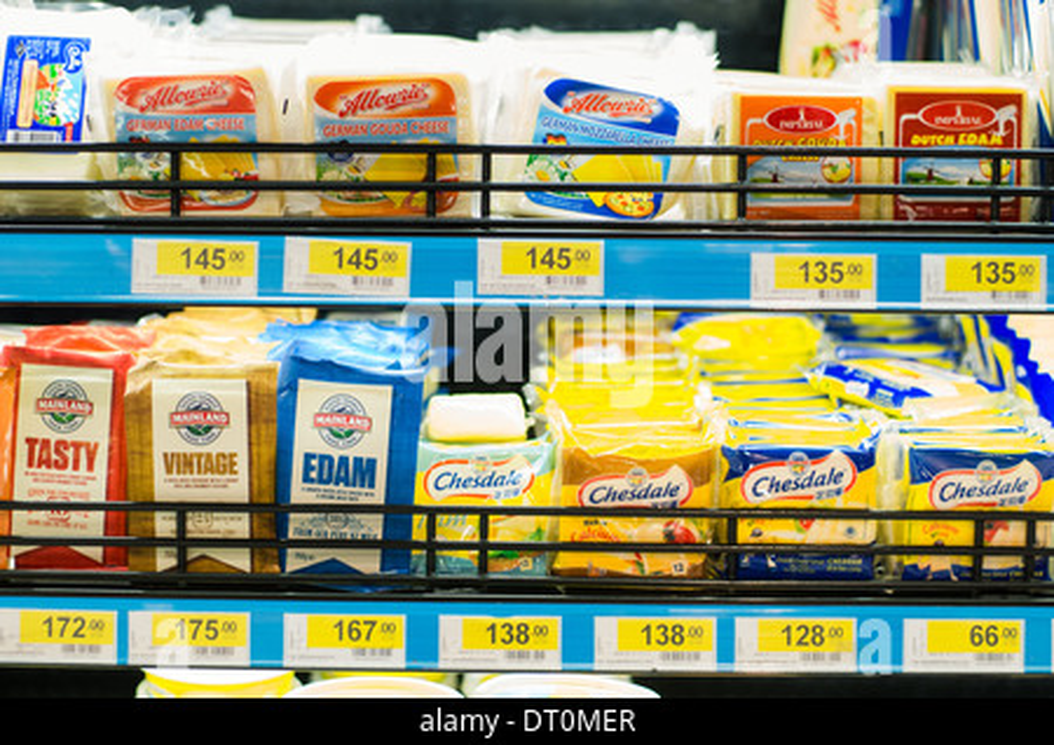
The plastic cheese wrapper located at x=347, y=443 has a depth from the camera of 94.4 centimetres.
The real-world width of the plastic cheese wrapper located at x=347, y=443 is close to 8.5 centimetres.
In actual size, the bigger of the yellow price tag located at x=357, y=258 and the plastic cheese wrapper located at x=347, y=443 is the plastic cheese wrapper.
